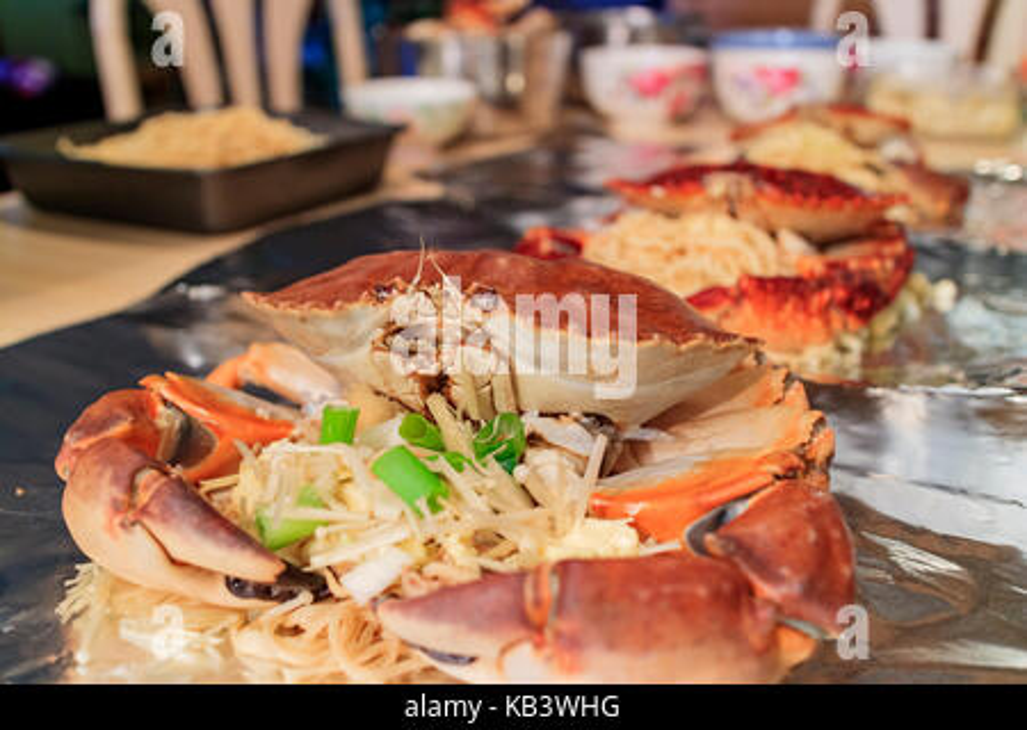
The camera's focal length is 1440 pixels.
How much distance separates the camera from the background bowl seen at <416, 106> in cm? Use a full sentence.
By my estimate, the background bowl seen at <416, 106> is 107.1 centimeters from the camera.
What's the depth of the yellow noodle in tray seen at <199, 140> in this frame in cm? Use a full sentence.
From where the picture was taken, the yellow noodle in tray seen at <199, 140> is about 87.5 centimeters away.
